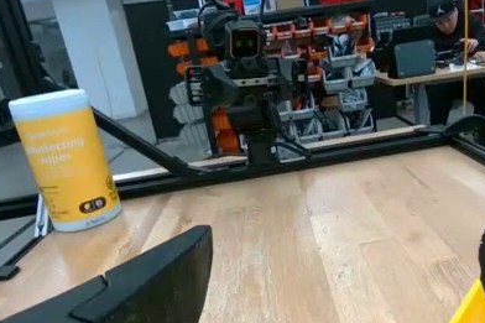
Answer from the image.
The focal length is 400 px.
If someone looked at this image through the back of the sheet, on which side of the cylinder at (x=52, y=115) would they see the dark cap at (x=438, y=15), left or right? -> left
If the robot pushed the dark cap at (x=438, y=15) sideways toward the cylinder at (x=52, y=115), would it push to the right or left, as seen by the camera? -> left
